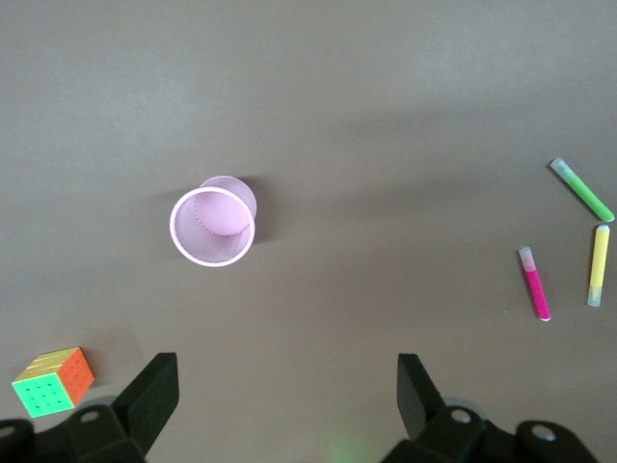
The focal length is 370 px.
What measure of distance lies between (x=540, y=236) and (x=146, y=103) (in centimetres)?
56.8

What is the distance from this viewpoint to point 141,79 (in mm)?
438

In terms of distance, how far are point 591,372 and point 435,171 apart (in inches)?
18.33

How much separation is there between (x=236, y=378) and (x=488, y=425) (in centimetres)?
52.8

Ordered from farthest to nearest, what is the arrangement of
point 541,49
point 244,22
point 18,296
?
1. point 18,296
2. point 541,49
3. point 244,22

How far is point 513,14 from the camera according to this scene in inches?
17.67

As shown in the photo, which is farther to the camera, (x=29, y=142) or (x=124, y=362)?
(x=124, y=362)

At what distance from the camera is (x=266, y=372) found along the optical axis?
0.578 meters

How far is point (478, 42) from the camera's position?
1.494 ft

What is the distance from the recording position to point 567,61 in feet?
1.545

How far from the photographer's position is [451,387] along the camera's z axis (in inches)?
24.30

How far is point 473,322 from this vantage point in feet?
1.909

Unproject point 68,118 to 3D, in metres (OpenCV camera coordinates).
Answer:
(-0.291, -0.141, 0.444)

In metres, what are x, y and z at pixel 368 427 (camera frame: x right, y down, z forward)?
(0.097, 0.326, 0.630)

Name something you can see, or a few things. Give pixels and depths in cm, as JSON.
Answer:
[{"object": "colour cube", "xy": [53, 381], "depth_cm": 48.6}, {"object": "pale pink cup", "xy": [213, 225], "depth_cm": 49.4}, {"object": "pink marker", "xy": [535, 282], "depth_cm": 55.7}]

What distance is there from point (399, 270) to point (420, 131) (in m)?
0.195

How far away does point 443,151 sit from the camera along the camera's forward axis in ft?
1.622

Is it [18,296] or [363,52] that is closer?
[363,52]
